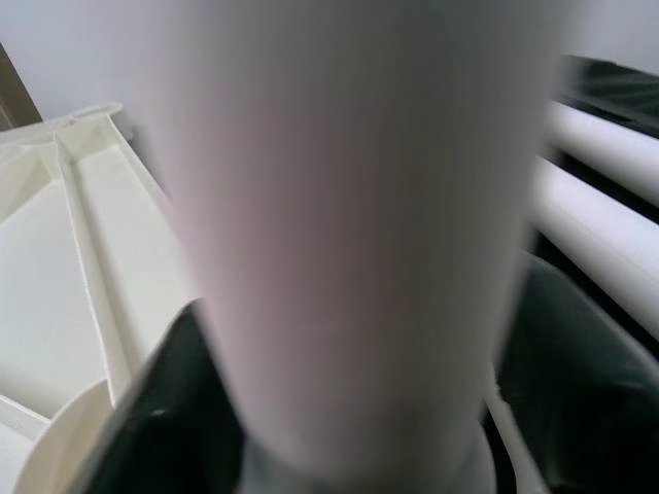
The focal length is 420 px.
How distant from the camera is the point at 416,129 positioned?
0.04 metres

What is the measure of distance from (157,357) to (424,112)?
5.1 centimetres

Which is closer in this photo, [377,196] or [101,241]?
[377,196]

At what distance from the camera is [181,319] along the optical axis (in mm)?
68

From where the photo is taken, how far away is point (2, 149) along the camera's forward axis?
33.9 cm

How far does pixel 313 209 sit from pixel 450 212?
0.02 metres

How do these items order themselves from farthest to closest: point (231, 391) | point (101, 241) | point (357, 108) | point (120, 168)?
point (120, 168) → point (101, 241) → point (231, 391) → point (357, 108)

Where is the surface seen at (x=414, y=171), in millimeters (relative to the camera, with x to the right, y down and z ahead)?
(9, -8, 44)

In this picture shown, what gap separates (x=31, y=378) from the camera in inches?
5.56

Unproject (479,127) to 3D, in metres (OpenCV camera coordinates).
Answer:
(0.018, -0.014, 0.050)

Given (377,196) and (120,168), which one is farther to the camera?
(120,168)

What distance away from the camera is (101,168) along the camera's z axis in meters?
0.30

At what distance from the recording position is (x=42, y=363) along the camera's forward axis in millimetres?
147

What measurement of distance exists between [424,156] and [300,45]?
0.055 feet

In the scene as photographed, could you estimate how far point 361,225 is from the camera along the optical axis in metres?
0.05

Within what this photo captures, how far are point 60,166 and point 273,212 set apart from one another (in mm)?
330

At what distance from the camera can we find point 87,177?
295mm

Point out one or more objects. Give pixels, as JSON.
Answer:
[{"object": "leg", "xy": [350, 226]}]
